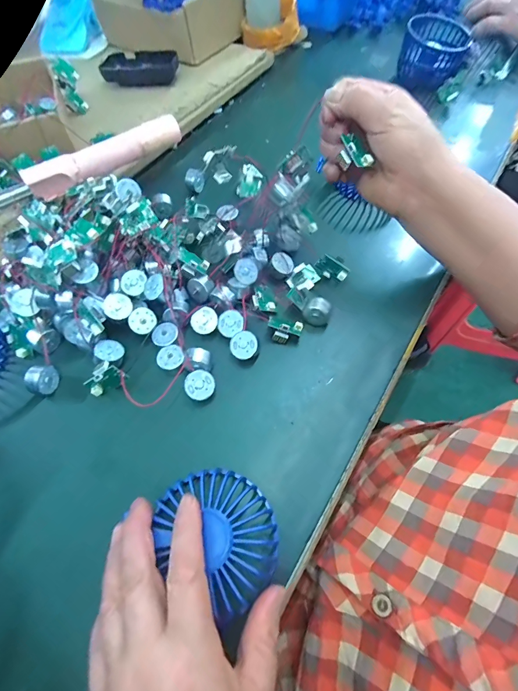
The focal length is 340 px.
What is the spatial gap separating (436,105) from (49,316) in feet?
1.843

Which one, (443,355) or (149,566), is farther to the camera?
(443,355)

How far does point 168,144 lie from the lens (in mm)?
378

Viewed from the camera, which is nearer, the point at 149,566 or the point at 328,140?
the point at 149,566

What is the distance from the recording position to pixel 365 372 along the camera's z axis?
11.46 inches

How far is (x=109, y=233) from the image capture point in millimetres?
314

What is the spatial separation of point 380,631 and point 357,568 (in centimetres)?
3.6

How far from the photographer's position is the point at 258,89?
518 mm

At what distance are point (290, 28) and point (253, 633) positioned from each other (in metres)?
0.714

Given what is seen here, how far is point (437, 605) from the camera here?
0.689ft

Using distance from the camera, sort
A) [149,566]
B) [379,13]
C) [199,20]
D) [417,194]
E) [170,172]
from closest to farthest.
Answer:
[149,566]
[417,194]
[170,172]
[199,20]
[379,13]

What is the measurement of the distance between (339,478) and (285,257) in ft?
0.673

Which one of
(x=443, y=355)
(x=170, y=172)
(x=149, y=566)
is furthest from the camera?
(x=443, y=355)

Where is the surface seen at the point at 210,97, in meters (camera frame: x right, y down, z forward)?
(-0.066, -0.343, 0.469)

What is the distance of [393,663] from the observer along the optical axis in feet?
0.692

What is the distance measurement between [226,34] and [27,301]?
0.522 m

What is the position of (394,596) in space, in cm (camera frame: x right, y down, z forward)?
(9.2, 17.0, 23.0)

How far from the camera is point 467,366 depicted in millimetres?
980

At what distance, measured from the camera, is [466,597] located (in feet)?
0.656

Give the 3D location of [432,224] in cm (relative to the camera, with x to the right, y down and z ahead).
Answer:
(14.2, -10.0, 27.8)

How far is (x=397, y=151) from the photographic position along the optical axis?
25.4cm

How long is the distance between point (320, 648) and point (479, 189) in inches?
14.20
